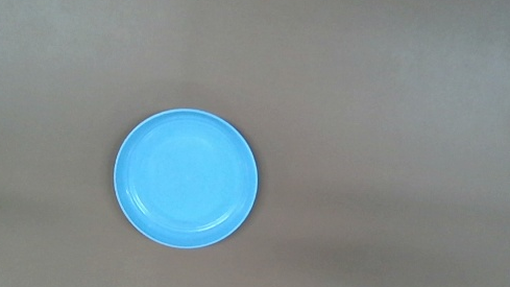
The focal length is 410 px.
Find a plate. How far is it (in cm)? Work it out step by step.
Position in the image: (185, 168)
Edges: (114, 178), (257, 178)
Size in pixels = 257 - 114 = 143 px
Physical size ≈ 19.9 cm
Distance from the camera = focal length × physical size / size in pixels = 410 × 19.9 / 143 = 57.1 cm
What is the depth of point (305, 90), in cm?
55.8
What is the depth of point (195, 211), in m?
0.585
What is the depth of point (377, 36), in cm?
54.4
